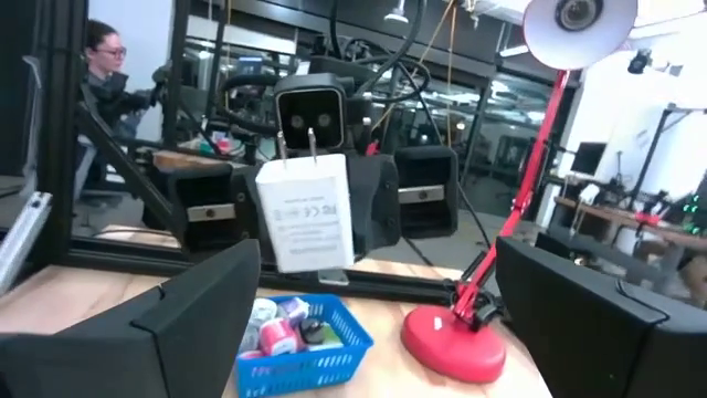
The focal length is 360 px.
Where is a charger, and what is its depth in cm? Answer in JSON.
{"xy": [303, 182], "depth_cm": 14.5}
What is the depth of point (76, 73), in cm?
47.0
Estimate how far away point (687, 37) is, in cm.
364.2
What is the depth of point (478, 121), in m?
4.756
